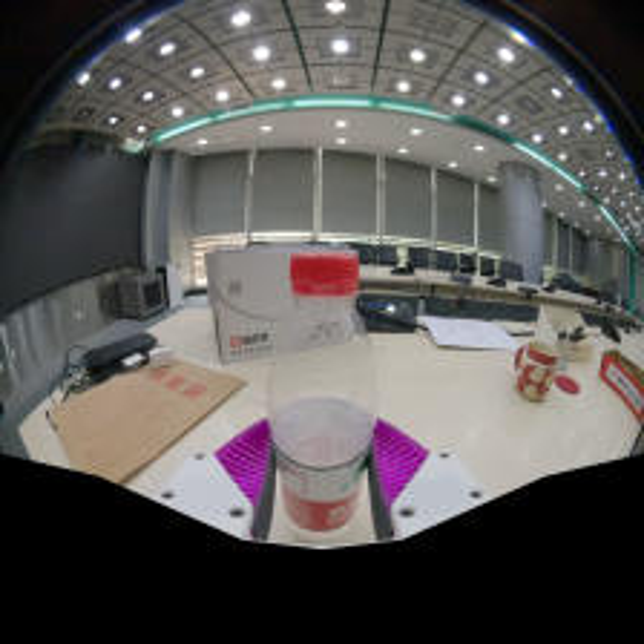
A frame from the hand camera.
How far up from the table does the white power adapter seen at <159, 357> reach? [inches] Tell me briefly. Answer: I'd say 1.3 inches.
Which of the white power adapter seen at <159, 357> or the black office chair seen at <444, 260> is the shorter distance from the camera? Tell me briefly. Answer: The white power adapter is closer.
